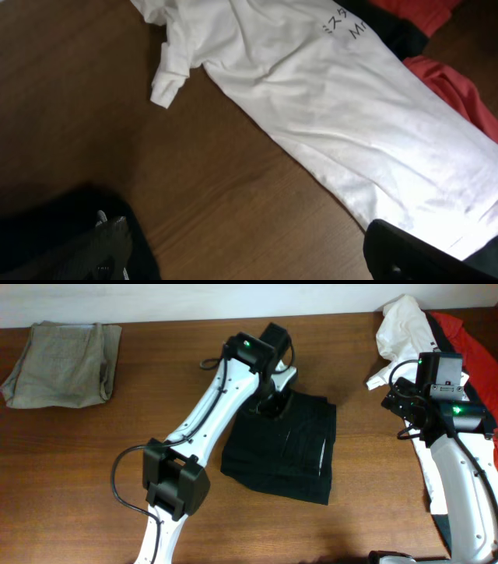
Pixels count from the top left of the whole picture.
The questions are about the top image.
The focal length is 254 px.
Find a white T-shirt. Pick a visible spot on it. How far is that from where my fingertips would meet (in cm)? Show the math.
Where the fingertips would meet: at (246, 232), depth ~ 9.5 cm
White T-shirt: at (326, 102), depth ~ 30.1 cm
Ahead = object depth - fingertip depth = 30.1 - 9.5 = 20.6 cm
Right of the fingertips ~ 9.6 cm
Down from the fingertips ~ -7.9 cm
Straight-line distance = sqrt(ahead**2 + right**2 + down**2) = sqrt(20.6**2 + 9.6**2 + (-7.9)**2) = 24.1 cm
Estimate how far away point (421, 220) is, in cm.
28.5
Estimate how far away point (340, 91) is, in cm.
30.1
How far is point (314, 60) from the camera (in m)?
0.307
